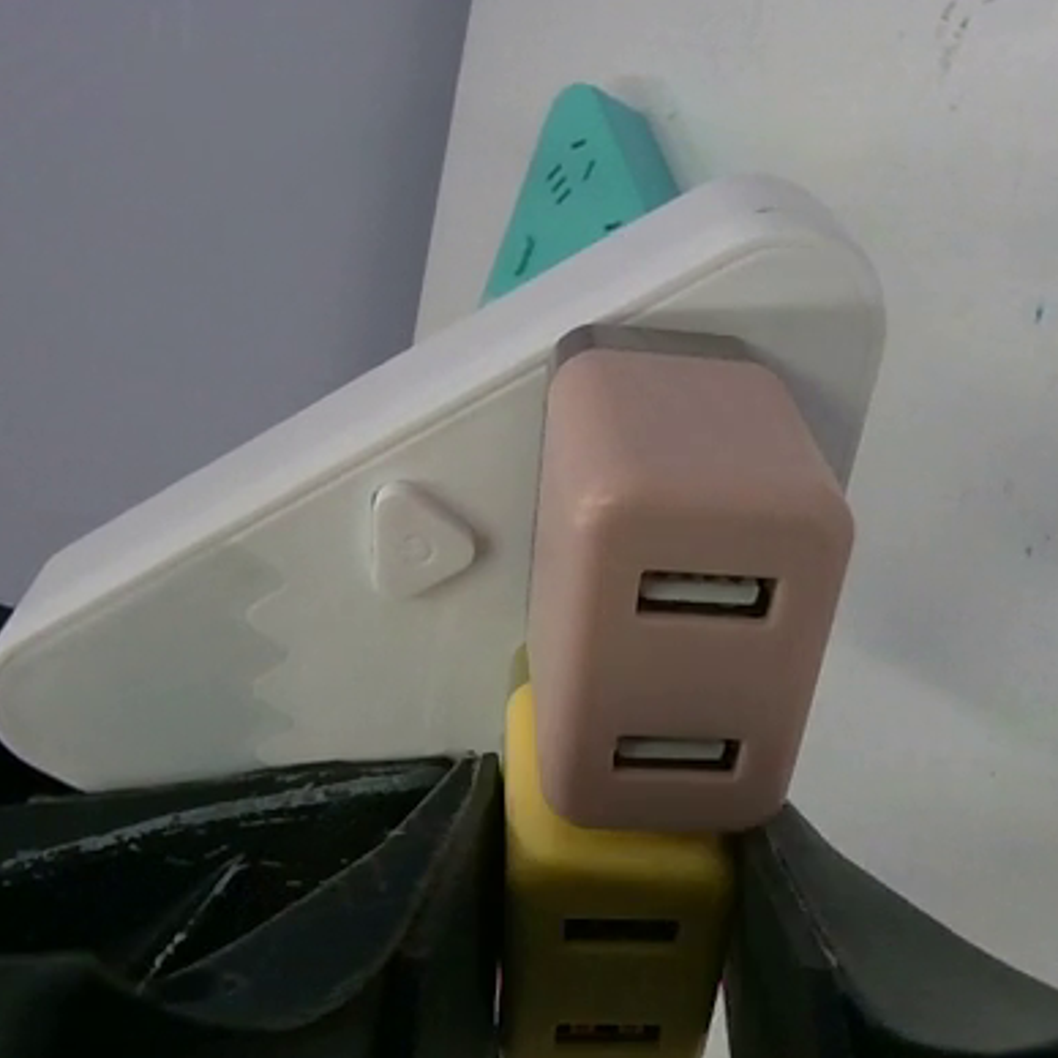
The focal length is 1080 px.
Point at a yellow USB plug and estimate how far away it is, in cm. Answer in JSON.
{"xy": [617, 914], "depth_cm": 11.6}
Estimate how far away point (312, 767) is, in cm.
15.3
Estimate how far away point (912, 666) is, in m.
0.32
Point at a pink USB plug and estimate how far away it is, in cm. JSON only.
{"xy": [691, 516], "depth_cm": 9.1}
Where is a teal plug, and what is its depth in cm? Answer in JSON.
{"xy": [598, 175], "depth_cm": 38.5}
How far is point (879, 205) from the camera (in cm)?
32.5
